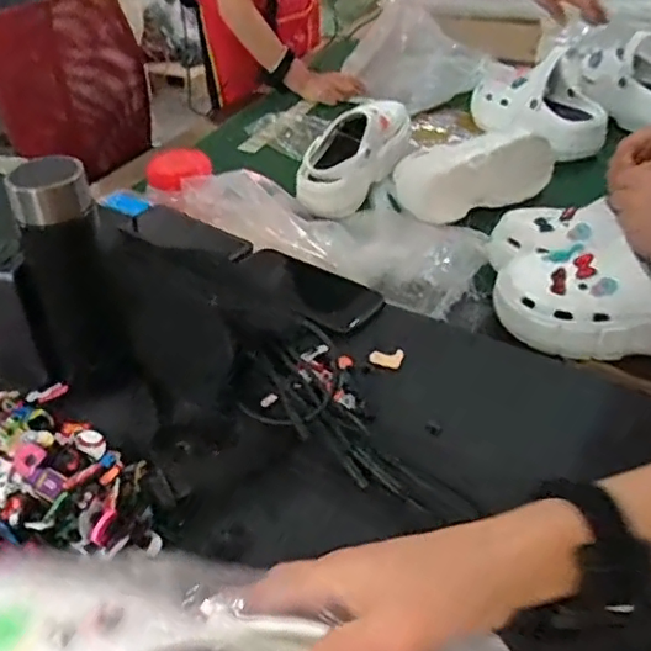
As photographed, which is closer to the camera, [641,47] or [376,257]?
[376,257]

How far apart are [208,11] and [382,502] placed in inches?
53.32

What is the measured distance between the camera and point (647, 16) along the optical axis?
1.532 meters

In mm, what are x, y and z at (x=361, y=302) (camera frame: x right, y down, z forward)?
(34, -22, 684)

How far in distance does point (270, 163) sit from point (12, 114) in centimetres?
77.6

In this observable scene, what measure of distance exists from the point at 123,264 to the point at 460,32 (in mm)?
1561

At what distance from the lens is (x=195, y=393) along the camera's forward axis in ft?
1.853

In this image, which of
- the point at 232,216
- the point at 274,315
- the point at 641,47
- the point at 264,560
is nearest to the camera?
the point at 264,560

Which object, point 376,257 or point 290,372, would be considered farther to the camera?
point 376,257

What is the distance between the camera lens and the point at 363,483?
526 millimetres

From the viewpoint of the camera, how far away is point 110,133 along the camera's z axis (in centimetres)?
182.6

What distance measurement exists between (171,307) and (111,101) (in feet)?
4.587

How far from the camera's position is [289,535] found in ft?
1.664

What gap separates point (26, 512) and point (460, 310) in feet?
1.793

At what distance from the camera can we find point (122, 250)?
1.964ft

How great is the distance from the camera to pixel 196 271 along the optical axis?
2.089ft

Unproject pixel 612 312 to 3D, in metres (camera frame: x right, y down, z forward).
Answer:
(0.298, -0.014, 0.762)

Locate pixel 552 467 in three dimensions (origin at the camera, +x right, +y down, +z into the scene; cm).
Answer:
(17.7, 11.2, 57.1)

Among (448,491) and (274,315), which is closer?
(448,491)

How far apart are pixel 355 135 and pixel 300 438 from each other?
0.696 meters

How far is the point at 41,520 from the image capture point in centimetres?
48.6

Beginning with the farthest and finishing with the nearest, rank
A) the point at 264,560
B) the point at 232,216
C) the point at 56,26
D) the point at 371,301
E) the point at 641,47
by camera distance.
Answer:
the point at 56,26
the point at 641,47
the point at 232,216
the point at 371,301
the point at 264,560

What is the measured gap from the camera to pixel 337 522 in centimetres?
51.4
